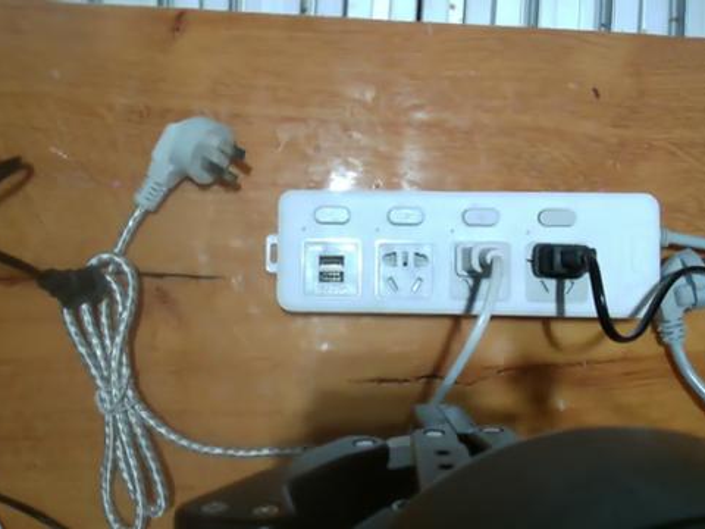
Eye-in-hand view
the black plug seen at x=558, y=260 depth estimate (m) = 0.353
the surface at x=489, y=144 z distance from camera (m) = 0.411
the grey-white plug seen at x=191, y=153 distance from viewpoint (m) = 0.375
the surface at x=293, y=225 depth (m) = 0.376
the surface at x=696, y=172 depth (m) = 0.412
